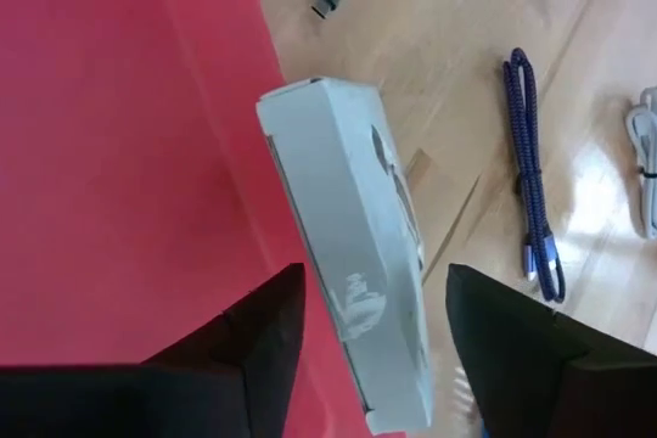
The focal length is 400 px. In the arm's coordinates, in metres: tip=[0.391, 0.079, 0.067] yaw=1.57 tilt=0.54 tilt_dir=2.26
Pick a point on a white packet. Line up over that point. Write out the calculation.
White packet: pixel (347, 243)
Where the gripper would land: (384, 283)
Gap right in the picture ≈ -0.019 m
Gap up in the picture ≈ 0.013 m
Picture right, in the arm's axes = (cos(yaw), sin(yaw)) = (cos(1.57), sin(1.57)) = (0.001, 1.000)
Picture up, in the arm's axes = (-sin(yaw), cos(yaw)) = (-1.000, 0.001)
Move = gap right · picture right + gap up · picture up = -0.019 · (0.001, 1.000) + 0.013 · (-1.000, 0.001) = (-0.013, -0.019) m
Target = tip + move = (0.391, 0.079) + (-0.013, -0.019) = (0.378, 0.060) m
Length of the move = √((-0.013)² + (-0.019)²) = 0.023 m
Lined up before the move (within 0.02 m)? 0.023 ≥ 0.02, so no
